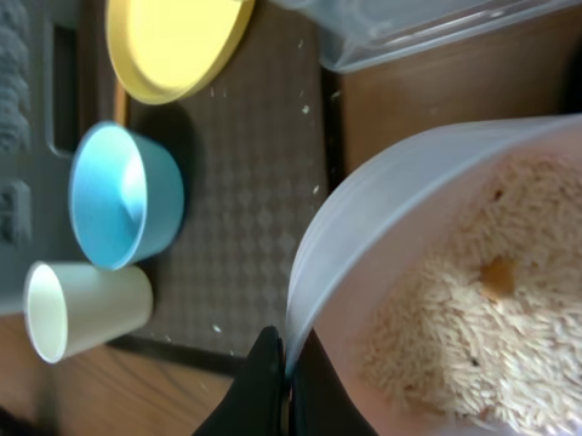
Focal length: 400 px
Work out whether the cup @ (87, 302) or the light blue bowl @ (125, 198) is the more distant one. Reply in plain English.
As for the cup @ (87, 302) and the light blue bowl @ (125, 198), the farther away is the light blue bowl.

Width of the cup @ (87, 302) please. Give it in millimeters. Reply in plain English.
From the image, the width of the cup @ (87, 302) is estimated at 68 millimeters.

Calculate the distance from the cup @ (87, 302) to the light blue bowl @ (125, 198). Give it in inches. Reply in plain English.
The direct distance between the cup @ (87, 302) and the light blue bowl @ (125, 198) works out to 4.3 inches.

